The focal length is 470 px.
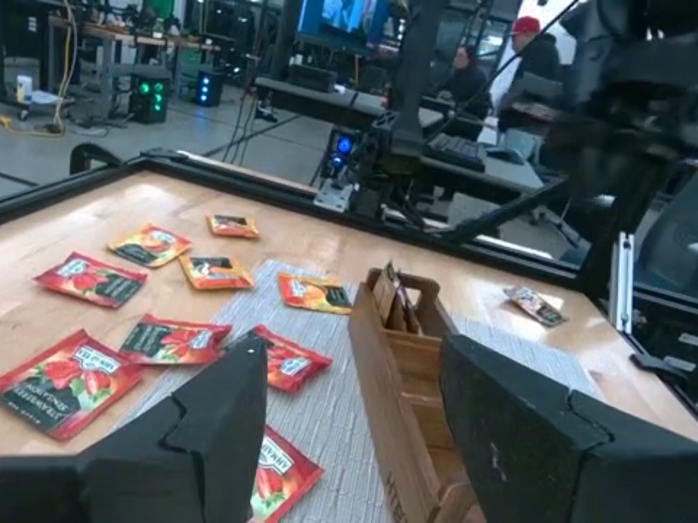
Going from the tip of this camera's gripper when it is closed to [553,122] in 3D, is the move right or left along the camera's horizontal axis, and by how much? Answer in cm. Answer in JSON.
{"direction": "right", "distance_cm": 17.8}

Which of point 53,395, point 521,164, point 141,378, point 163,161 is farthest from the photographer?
point 521,164

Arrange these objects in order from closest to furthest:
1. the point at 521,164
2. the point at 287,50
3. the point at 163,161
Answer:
the point at 163,161
the point at 287,50
the point at 521,164

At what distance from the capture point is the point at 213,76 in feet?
13.863

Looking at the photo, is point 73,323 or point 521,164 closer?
point 73,323

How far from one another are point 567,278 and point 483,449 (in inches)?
28.15

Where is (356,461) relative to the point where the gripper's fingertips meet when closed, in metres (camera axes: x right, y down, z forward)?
(0.004, 0.108, 0.192)

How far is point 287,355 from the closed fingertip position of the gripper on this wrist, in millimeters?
274

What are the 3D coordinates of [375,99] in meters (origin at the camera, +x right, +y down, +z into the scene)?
(0.064, -0.409, 1.200)

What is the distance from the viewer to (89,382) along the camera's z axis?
0.287 meters

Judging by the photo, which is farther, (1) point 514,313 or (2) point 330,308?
(1) point 514,313

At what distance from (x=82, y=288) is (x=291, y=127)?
4631 millimetres

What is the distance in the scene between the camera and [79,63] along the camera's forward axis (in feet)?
11.808

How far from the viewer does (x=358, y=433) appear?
1.068 ft

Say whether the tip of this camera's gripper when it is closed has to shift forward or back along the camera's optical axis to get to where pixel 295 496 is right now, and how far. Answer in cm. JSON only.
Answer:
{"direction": "forward", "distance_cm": 15.2}

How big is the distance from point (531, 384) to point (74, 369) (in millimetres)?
303

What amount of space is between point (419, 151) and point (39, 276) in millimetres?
517

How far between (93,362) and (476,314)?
410 mm

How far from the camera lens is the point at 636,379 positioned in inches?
20.36

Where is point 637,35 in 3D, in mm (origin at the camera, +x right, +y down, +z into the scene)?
(246, -194, 426)

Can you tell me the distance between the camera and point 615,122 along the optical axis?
1.407ft

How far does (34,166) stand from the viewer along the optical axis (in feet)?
8.368

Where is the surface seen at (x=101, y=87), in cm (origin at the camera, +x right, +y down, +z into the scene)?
(-195.6, -137.1, 353.7)

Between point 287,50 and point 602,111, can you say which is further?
point 287,50

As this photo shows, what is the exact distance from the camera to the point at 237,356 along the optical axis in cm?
9.1

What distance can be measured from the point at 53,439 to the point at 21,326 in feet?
0.383

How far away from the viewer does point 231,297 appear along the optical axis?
44.3 centimetres
